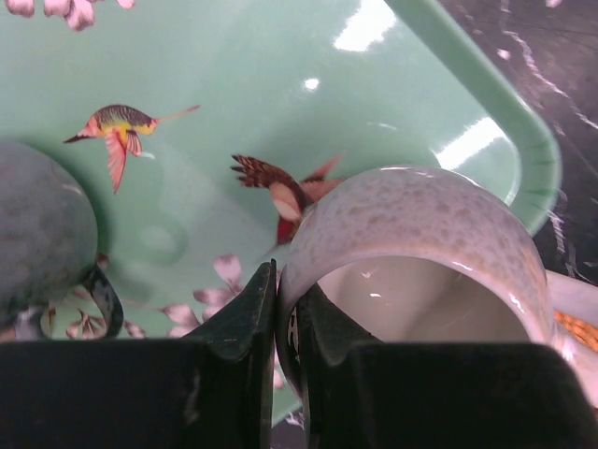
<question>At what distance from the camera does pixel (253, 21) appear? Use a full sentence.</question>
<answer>Measured from the camera, pixel (253, 21) is 17.5 centimetres away.</answer>
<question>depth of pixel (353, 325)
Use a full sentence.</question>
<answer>Seen from the camera, pixel (353, 325) lies at a depth of 8.5 centimetres.</answer>
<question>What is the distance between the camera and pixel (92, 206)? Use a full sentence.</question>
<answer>Pixel (92, 206) appears at a camera distance of 20.6 centimetres.</answer>
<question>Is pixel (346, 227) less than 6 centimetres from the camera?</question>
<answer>No.</answer>
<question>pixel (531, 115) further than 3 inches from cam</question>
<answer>Yes.</answer>
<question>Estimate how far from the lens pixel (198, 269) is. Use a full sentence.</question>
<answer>The camera is separated from pixel (198, 269) by 23.3 centimetres.</answer>
